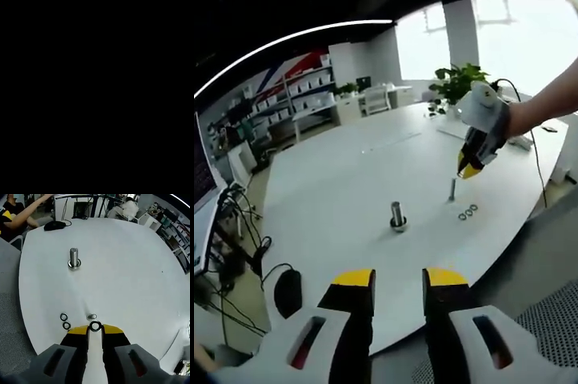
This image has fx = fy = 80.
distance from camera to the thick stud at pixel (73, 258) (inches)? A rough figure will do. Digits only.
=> 7
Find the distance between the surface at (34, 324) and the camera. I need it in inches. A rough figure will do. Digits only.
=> 6
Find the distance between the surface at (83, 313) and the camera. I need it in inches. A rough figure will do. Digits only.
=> 8
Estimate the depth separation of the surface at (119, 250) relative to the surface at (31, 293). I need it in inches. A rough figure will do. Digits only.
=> 5
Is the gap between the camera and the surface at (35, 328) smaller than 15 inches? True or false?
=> True
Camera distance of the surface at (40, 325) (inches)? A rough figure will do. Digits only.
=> 6
